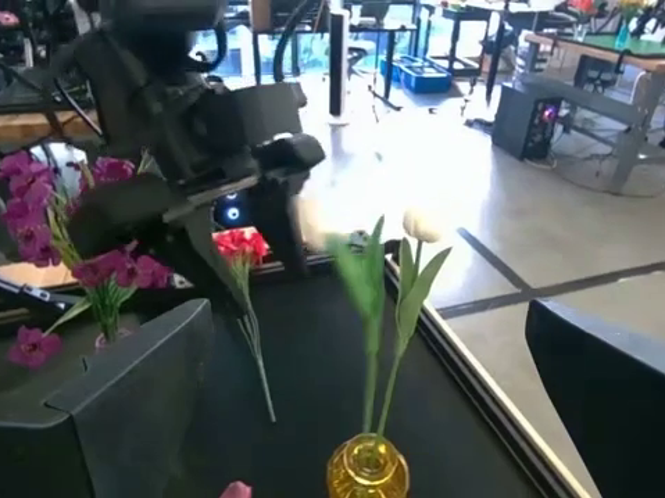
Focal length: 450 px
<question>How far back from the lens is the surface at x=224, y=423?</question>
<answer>52.1cm.</answer>
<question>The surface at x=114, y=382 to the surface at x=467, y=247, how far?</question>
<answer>239.0cm.</answer>
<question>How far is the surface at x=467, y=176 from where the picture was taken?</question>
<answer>308.0cm.</answer>
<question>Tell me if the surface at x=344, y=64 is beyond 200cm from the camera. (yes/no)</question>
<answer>Yes.</answer>
